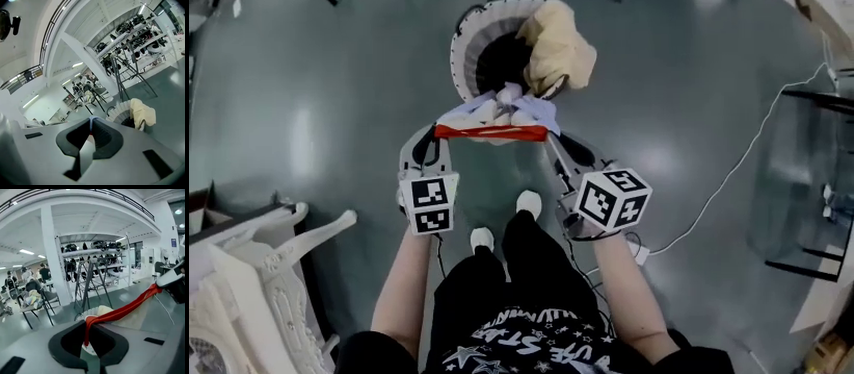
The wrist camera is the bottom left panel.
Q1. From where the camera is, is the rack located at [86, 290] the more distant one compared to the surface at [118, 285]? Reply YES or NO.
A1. NO

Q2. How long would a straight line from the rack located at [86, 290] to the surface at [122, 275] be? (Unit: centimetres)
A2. 167.3 centimetres

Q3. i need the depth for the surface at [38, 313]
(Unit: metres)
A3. 1.101 metres

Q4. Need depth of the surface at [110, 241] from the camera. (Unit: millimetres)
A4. 2149 millimetres

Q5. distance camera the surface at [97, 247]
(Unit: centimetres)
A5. 154.0 centimetres

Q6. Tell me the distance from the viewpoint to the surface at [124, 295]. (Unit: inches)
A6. 61.7 inches

